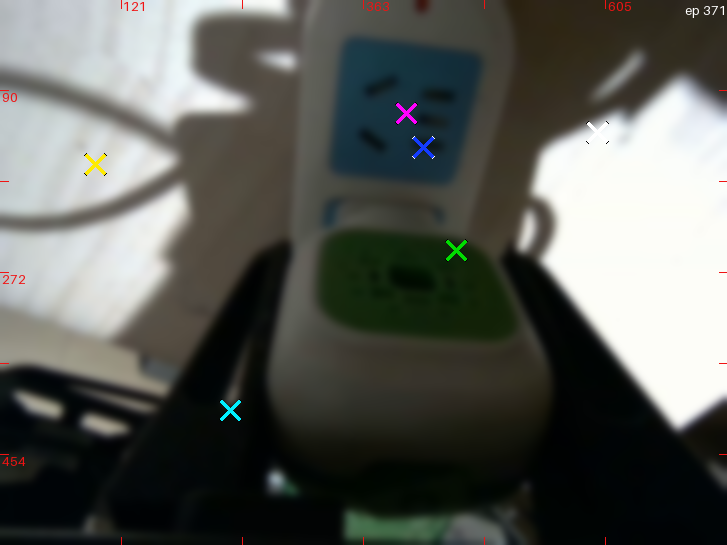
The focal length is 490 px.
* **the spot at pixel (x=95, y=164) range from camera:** 170mm
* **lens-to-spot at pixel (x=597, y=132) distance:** 170mm
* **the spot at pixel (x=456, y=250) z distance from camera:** 96mm
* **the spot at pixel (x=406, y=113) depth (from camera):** 112mm
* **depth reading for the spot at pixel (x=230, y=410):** 75mm
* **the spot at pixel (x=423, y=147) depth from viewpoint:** 116mm
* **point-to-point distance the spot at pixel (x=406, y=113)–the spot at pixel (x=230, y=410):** 74mm
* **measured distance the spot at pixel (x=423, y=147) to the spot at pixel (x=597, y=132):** 87mm
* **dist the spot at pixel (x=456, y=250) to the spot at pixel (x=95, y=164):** 137mm
